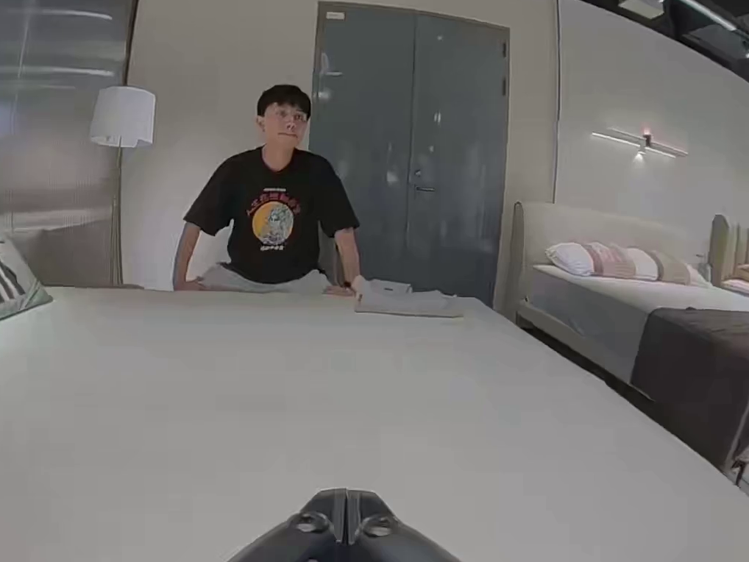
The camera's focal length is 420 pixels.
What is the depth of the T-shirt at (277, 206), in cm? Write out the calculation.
Actual size ≈ 52.0 cm
Opposite edges: (229, 255), (325, 160)
Apparent size = √((325 - 229)² + (255 - 160)²) = 135 px
Distance from the camera = focal length · actual size / apparent size = 420 · 52.0 / 135 = 161.8 cm
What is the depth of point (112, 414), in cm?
52.8
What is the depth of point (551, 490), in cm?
43.0
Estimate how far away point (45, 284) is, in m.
1.814
